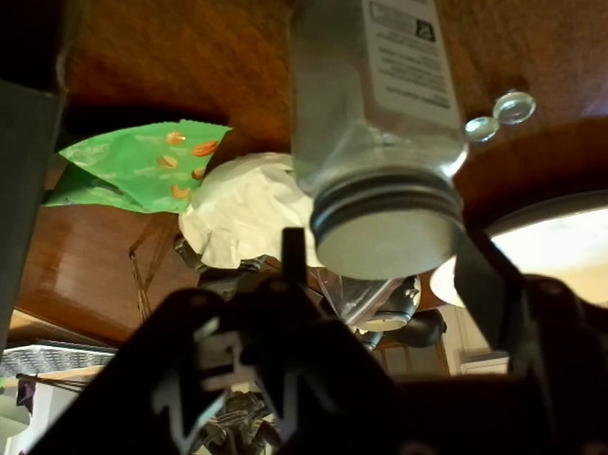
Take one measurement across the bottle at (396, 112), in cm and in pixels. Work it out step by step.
Real span ≈ 5.2 cm
Edge pixels: (293, 116), (459, 111)
Apparent span = √((459 − 293)² + (116 − 111)²) = 166 px
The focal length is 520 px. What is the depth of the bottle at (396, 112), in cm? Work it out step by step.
Depth = focal length × real span / apparent span = 520 × 5.2 / 166 = 16.3 cm
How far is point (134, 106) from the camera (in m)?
0.255
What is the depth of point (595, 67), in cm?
24.0
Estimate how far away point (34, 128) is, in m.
0.162
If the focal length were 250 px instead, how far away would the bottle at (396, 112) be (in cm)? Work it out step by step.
Depth = focal length × real span / apparent span = 250 × 5.2 / 166 = 7.8 cm
